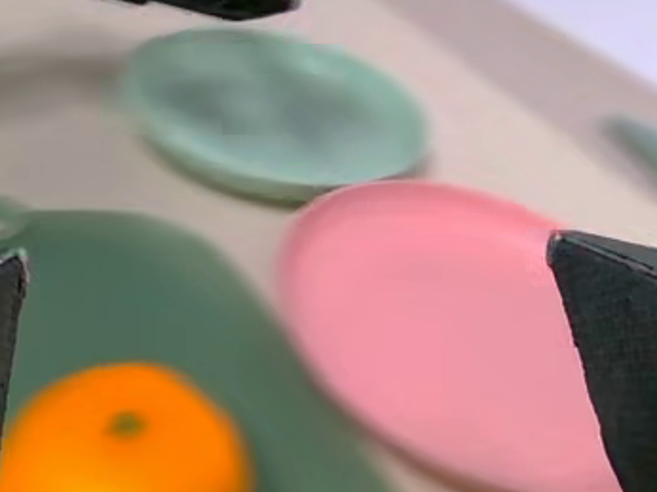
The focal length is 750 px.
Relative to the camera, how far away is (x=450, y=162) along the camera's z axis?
0.514m

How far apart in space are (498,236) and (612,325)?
0.349 metres

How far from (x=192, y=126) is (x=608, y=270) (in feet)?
1.206

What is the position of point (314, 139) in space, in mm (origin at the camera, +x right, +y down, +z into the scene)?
(-10, -68, 483)

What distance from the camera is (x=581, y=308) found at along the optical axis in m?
0.099

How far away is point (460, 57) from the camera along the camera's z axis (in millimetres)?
667

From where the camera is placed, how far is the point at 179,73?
1.568 ft

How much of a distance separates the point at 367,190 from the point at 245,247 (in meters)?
0.078

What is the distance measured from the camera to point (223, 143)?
0.436 meters

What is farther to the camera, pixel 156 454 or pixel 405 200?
pixel 405 200

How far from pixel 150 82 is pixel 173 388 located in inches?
10.96

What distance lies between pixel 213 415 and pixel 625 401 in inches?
6.11

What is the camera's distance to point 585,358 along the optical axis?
0.323ft

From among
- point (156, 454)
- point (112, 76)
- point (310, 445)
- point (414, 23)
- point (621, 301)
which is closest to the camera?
point (621, 301)

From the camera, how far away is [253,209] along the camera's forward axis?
403 millimetres

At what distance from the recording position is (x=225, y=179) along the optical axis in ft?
1.310

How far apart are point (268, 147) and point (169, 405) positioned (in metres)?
0.265

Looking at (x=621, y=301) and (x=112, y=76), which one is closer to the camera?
(x=621, y=301)

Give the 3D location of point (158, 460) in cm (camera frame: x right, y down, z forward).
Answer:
(-4.6, 5.8, 20.0)

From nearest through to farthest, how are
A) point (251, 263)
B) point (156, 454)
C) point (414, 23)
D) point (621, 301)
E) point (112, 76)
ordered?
point (621, 301), point (156, 454), point (251, 263), point (112, 76), point (414, 23)

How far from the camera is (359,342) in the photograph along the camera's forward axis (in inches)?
13.34

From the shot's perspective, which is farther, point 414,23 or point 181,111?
point 414,23

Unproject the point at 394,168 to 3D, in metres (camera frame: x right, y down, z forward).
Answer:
(0.037, -0.046, 0.452)
